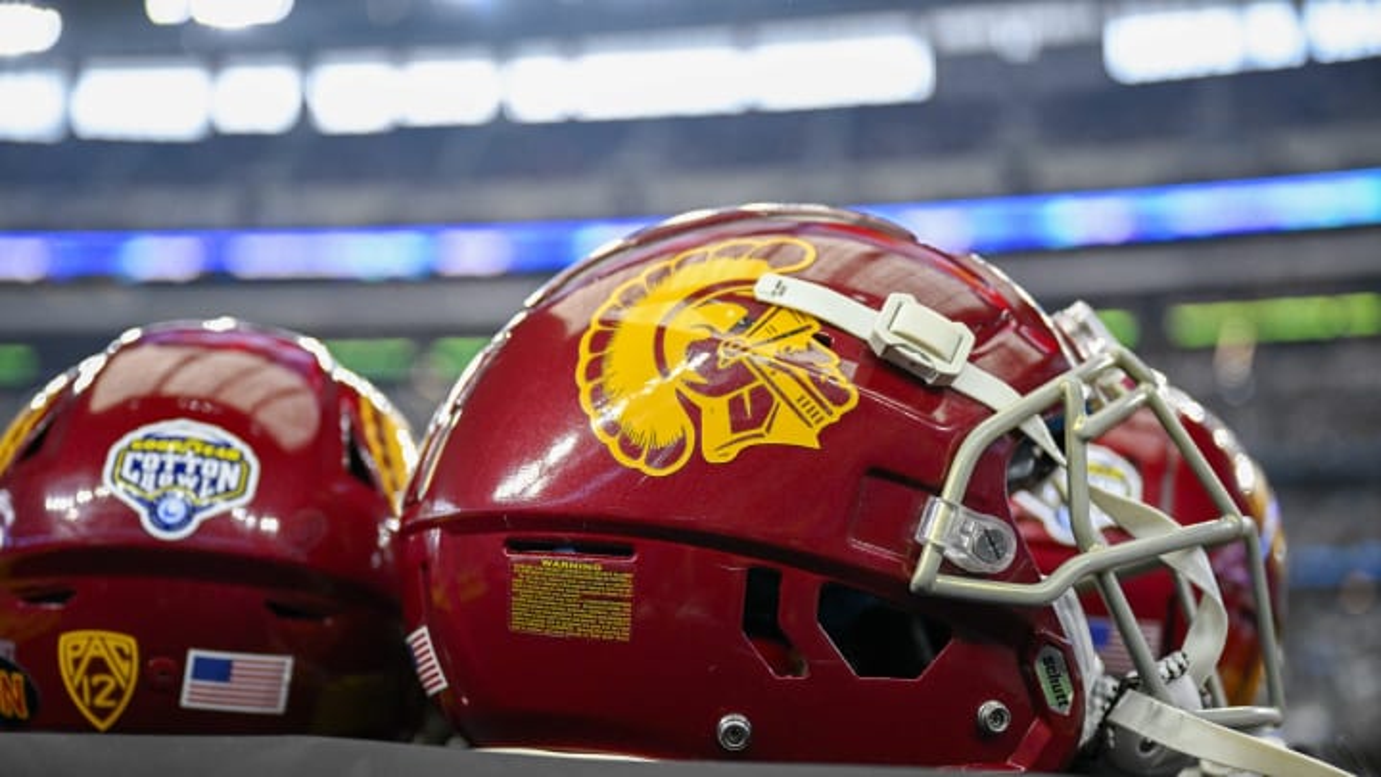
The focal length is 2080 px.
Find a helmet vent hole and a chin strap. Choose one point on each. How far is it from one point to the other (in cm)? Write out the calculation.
Helmet vent hole: pixel (879, 634), depth: about 85.7 cm
Chin strap: pixel (908, 342), depth: about 82.4 cm
Offset in the image plane: about 11.9 cm
Depth offset = 85.7 - 82.4 = 3.3 cm
Total distance = sqrt(offset in the image plane^2 + depth offset^2) = sqrt(11.9^2 + 3.3^2) = 12.3 cm
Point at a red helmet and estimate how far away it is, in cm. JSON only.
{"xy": [775, 513], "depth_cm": 80.5}
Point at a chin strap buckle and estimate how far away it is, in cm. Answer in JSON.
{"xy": [921, 340], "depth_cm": 82.4}
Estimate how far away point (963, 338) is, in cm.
83.1
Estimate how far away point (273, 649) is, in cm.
92.4
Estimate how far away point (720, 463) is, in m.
0.813
